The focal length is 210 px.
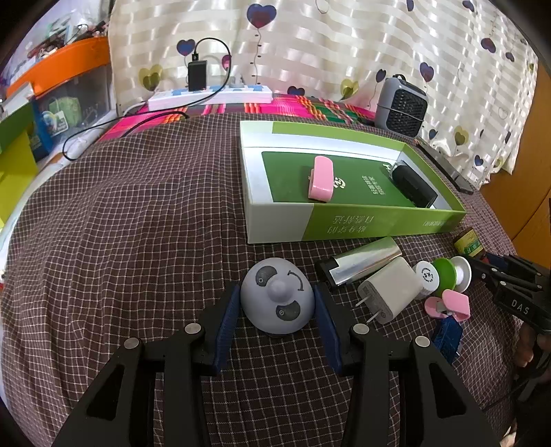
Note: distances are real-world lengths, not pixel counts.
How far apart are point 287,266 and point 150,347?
0.080 meters

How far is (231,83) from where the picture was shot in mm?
359

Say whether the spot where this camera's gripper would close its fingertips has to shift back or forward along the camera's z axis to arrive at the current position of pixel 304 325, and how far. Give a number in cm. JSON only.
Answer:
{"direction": "back", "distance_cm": 2.4}

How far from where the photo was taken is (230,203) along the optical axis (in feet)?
0.552

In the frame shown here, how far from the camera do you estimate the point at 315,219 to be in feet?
0.436

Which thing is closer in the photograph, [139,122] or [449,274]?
[449,274]

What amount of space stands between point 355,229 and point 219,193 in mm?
113

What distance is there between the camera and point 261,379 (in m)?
0.092

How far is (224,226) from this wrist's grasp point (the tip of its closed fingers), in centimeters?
5.9

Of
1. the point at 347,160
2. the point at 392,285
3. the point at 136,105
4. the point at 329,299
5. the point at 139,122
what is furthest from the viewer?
the point at 136,105

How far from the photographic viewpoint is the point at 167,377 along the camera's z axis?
4.9 cm

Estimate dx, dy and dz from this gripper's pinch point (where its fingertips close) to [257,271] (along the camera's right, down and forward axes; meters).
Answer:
(-0.009, -0.014, -0.017)

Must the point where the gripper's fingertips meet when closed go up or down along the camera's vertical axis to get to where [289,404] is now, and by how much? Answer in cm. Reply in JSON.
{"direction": "down", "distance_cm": 5.4}

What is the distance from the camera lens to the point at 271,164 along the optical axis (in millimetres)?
212

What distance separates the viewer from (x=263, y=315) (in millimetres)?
103

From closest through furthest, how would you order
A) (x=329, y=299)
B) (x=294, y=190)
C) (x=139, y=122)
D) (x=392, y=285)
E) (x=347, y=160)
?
(x=329, y=299) → (x=392, y=285) → (x=294, y=190) → (x=347, y=160) → (x=139, y=122)

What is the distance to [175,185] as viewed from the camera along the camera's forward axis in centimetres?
17.6

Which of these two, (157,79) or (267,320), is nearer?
(267,320)

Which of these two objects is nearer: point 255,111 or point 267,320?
point 267,320

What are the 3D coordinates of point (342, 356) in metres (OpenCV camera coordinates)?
(0.024, 0.045, 0.065)

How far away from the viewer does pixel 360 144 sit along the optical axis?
24.8 cm

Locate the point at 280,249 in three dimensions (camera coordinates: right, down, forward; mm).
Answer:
(4, 11, 146)

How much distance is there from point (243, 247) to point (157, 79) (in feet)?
1.654

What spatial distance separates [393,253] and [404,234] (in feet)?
0.120

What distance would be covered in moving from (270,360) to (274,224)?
8.0cm

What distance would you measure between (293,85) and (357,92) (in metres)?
0.173

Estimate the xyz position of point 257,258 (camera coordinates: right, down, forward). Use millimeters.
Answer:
(-11, 16, 140)
